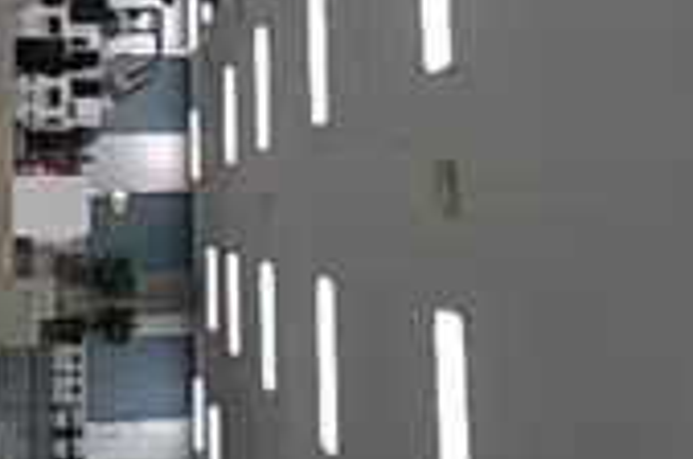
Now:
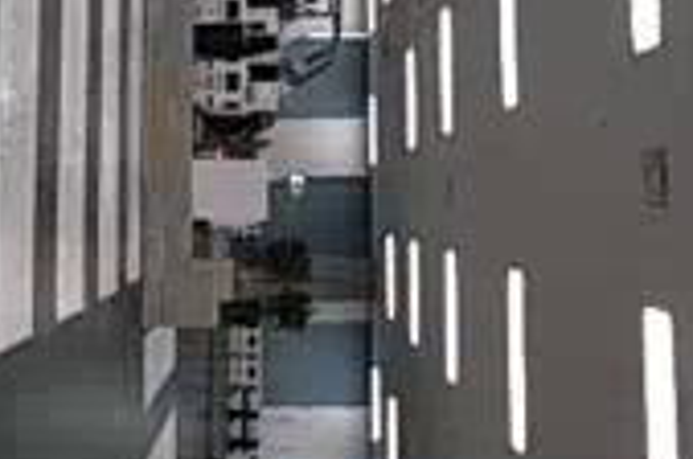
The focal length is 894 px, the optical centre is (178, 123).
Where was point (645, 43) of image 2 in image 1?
[436, 64]
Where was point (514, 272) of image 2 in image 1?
[323, 282]
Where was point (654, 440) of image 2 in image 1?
[445, 437]
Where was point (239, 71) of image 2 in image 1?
[61, 87]
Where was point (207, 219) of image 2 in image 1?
[28, 236]
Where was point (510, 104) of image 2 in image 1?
[320, 121]
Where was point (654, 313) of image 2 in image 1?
[446, 316]
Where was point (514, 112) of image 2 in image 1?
[324, 129]
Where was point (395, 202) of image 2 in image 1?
[216, 217]
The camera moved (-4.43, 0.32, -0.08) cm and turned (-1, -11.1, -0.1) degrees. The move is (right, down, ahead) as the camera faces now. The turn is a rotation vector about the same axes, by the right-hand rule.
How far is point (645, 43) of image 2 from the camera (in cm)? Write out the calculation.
Same point in image 1: (436, 64)
Lens distortion: small
With the camera's turn undone = (436, 64) rotated by (1, 11.1, 0.1) degrees = (638, 44)
Shift in x = 638 - 645 = -7 px, too small to triangulate
Estimated depth ≈ 401.7 cm
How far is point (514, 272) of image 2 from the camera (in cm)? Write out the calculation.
Same point in image 1: (323, 282)
Lens distortion: small
With the camera's turn undone = (323, 282) rotated by (1, 11.1, 0.1) degrees = (508, 274)
Shift in x = 508 - 514 = -6 px, too small to triangulate
Estimated depth ≈ 626.8 cm
